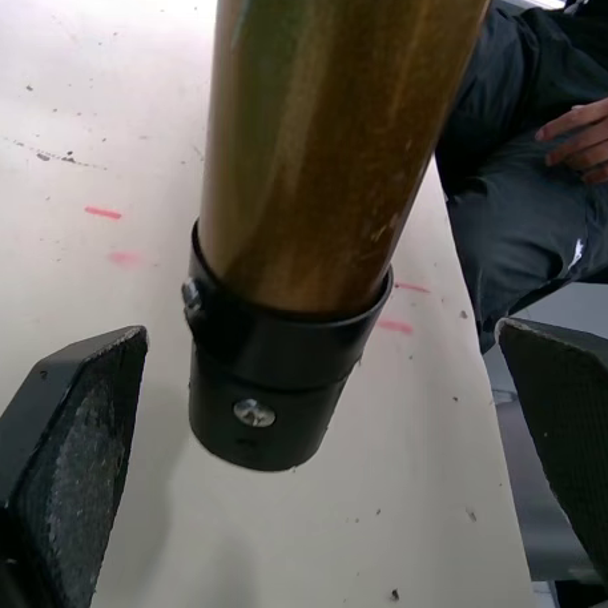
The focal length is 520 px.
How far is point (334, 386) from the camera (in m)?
0.09
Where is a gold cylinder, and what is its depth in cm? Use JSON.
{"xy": [337, 69], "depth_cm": 5.4}
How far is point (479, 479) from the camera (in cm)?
14.5
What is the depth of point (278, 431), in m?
0.09
